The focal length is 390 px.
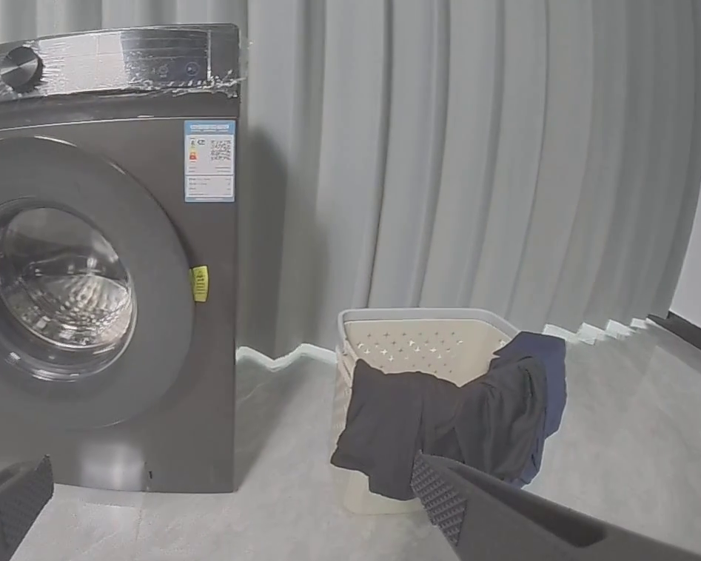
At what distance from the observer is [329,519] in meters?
0.712

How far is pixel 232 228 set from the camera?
0.512 meters

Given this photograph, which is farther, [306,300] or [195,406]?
[306,300]

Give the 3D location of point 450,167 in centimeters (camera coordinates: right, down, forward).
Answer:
(32.8, -35.1, 123.7)

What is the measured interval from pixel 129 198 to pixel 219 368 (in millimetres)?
306

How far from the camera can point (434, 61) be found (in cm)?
103.7

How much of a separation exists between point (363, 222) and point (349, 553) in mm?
834

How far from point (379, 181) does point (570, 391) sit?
0.942m

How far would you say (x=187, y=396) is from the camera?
58.6 centimetres

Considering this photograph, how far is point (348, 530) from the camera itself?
0.696 m

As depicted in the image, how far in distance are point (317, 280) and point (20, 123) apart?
94.7 centimetres

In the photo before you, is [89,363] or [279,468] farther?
[279,468]

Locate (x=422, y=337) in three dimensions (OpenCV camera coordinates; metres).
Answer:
(0.162, 0.127, 0.888)

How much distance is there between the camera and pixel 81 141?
0.403m

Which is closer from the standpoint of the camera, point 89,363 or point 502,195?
point 89,363

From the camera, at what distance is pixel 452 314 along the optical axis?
2.944ft

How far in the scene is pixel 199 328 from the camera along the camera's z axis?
0.549m

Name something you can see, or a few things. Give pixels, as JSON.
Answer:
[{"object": "machine", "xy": [71, 249]}]
